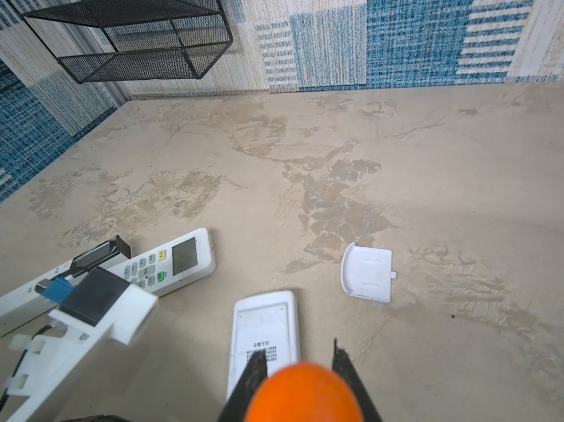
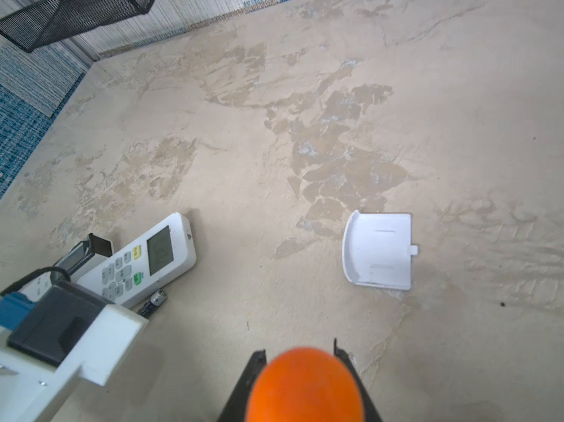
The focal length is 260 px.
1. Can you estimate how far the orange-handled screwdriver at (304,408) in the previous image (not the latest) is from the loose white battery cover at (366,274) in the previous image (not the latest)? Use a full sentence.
The direct distance between the loose white battery cover at (366,274) in the previous image (not the latest) and the orange-handled screwdriver at (304,408) in the previous image (not the latest) works out to 186 millimetres.
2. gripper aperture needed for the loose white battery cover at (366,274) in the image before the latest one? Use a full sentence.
The loose white battery cover at (366,274) in the image before the latest one has a width of 48 millimetres.
